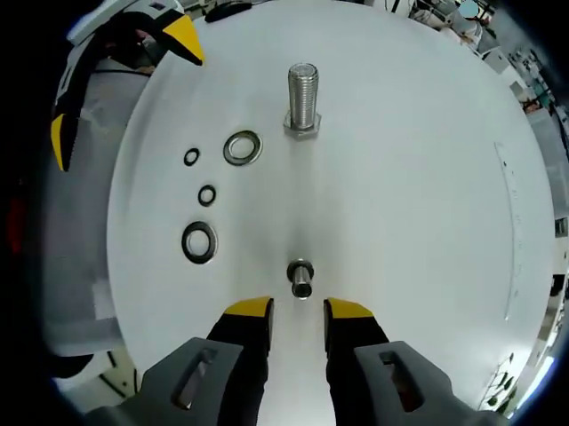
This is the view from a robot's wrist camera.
The depth of the point at (272, 176) is 14.7 centimetres.
The depth of the point at (408, 260) is 13.3 centimetres.
The depth of the point at (156, 305) is 13.7 centimetres.
The depth of the point at (334, 260) is 13.6 centimetres.
The depth of the point at (169, 122) is 16.4 centimetres.
